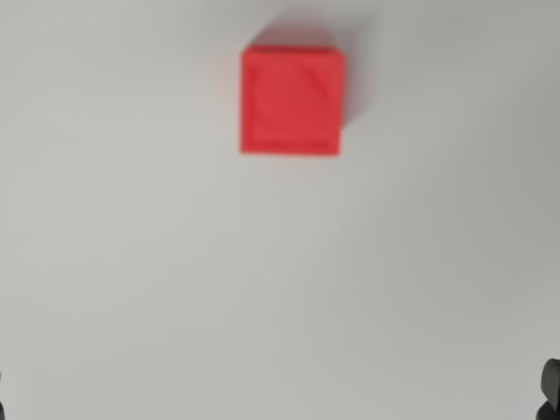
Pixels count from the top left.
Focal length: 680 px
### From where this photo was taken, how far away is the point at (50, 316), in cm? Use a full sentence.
The point at (50, 316) is at a depth of 45.4 cm.

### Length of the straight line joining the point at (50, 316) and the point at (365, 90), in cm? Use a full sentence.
distance from the point at (50, 316) to the point at (365, 90) is roughly 25.2 cm

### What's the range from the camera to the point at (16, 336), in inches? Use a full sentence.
The point at (16, 336) appears at a camera distance of 18.1 in.

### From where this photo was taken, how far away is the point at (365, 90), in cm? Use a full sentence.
From the lens, the point at (365, 90) is about 40.2 cm away.

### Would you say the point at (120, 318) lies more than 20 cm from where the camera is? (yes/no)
yes

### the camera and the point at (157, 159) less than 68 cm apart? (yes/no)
yes

